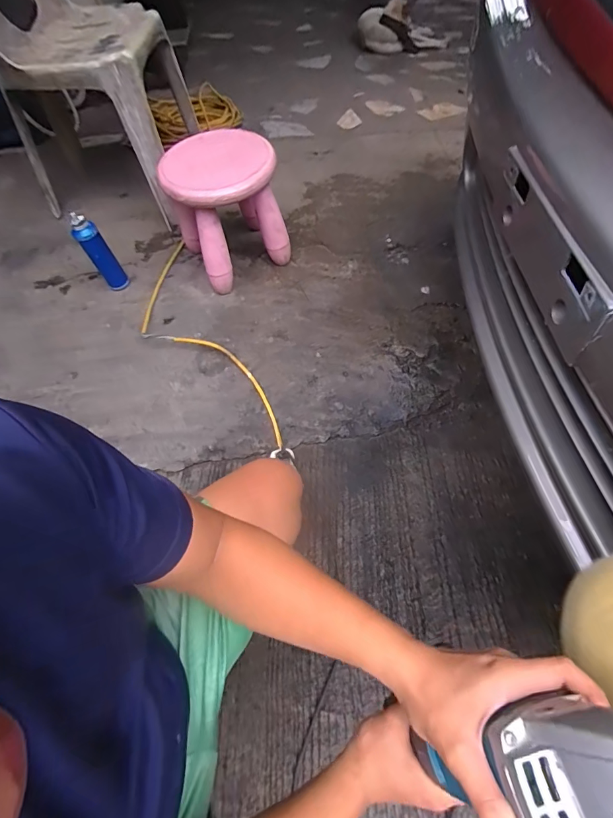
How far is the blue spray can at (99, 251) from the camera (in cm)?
110.5
